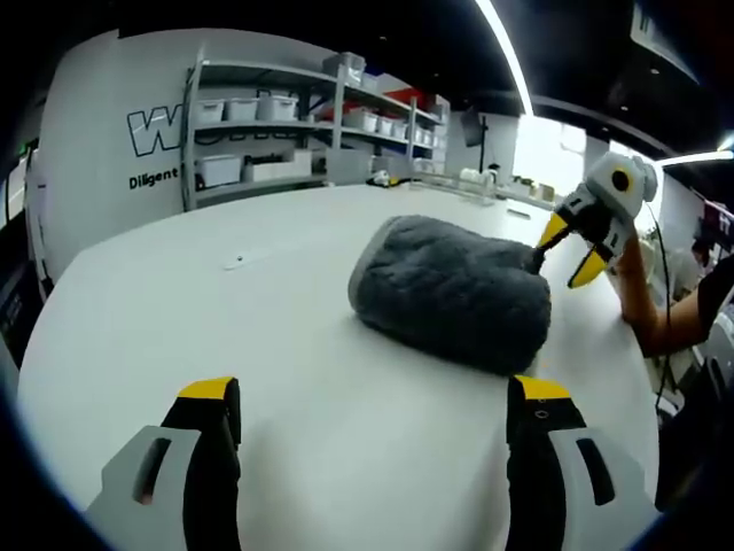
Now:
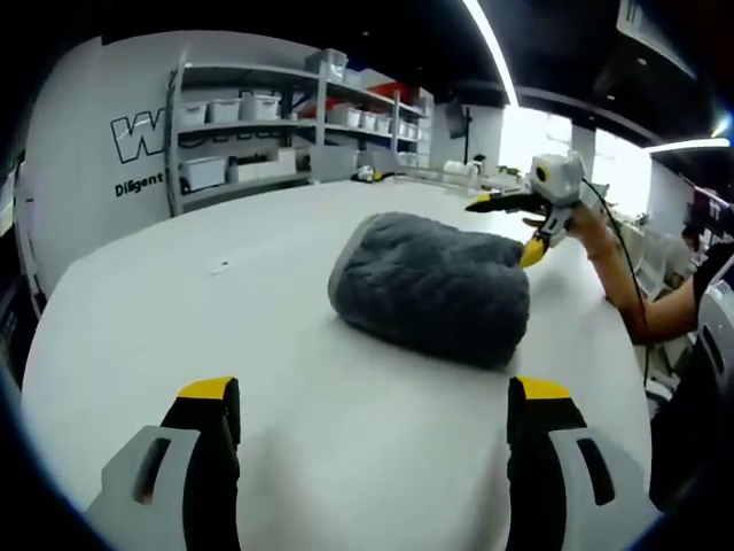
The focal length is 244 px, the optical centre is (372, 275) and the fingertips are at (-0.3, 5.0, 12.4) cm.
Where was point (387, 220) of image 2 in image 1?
[409, 223]
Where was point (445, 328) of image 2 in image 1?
[467, 332]
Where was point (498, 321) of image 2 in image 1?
[519, 327]
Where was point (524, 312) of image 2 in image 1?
[546, 319]
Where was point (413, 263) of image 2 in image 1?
[436, 265]
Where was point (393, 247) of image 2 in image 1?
[417, 249]
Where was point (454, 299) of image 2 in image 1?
[478, 302]
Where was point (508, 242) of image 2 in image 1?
[529, 249]
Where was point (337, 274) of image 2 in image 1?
[359, 274]
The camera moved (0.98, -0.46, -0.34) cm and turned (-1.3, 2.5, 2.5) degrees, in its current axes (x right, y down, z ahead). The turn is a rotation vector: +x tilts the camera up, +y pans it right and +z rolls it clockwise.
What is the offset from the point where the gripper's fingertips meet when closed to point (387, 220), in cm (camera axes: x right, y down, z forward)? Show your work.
Same point in image 1: (409, 223)
Lens distortion: small
Without the rotation = (409, 223) rotated by (1.3, -2.5, -2.5) degrees = (396, 216)
Disparity in x = 396 - 387 = 9 px, too small to triangulate
Depth ≈ 24.9 cm
Right of the camera = (x - centre x) * depth / focal length = (387 - 372) * 24.9 / 244 = 1.5 cm
Down from the camera = (y - centre y) * depth / focal length = (220 - 275) * 24.9 / 244 = -5.6 cm
From the fingertips = (right, down, depth) - fingertips = (1.5, -5.6, 24.9) - (-0.3, 5.0, 12.4) = (1.8, -10.6, 12.5) cm
If I closed now, would that point be between the fingertips? no
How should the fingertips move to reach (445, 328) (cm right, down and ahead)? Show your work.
Same point in image 1: (467, 332)
Lens distortion: too large to triangulate
Depth ≈ 18.1 cm
Right of the camera ≈ 5.7 cm
Down from the camera ≈ 4.2 cm
From the fingertips = (right, down, depth) - fingertips = (5.7, 4.2, 18.1) - (-0.3, 5.0, 12.4) = (6.0, -0.8, 5.7) cm
If I closed now, would that point be between the fingertips? no
